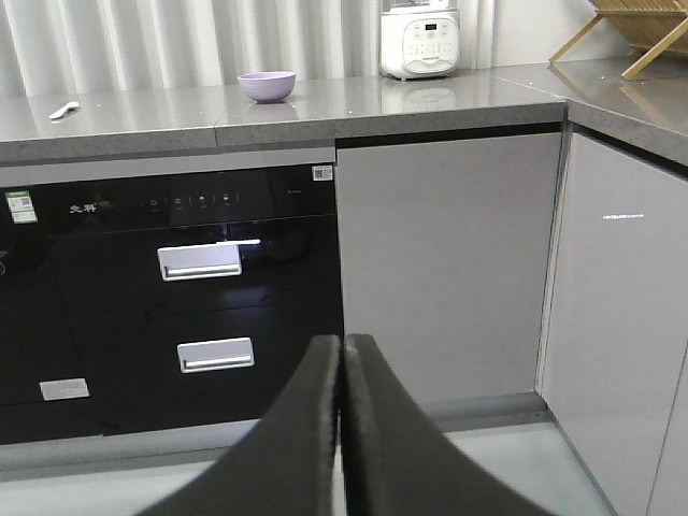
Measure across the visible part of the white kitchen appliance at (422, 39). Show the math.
Physical size ≈ 19.6 cm
Opposite edges: (381, 39), (458, 39)
Size in the image = 458 − 381 = 77 px
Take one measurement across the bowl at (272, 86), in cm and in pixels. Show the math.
Physical size ≈ 11.5 cm
Opposite edges: (241, 86), (292, 86)
Size in the image = 292 − 241 = 51 px
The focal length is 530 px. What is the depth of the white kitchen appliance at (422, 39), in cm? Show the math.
Depth = focal length × physical size ÷ size in the image = 530 × 19.6 ÷ 77 = 134.9 cm
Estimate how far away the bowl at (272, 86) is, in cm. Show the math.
Depth = focal length × physical size ÷ size in the image = 530 × 11.5 ÷ 51 = 119.5 cm
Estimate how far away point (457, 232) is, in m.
1.135
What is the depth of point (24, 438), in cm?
126.2
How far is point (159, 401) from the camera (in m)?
1.258
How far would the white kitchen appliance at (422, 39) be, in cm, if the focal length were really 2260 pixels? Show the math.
Depth = focal length × physical size ÷ size in the image = 2260 × 19.6 ÷ 77 = 575.3 cm
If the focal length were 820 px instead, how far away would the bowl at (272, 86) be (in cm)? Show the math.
Depth = focal length × physical size ÷ size in the image = 820 × 11.5 ÷ 51 = 184.9 cm
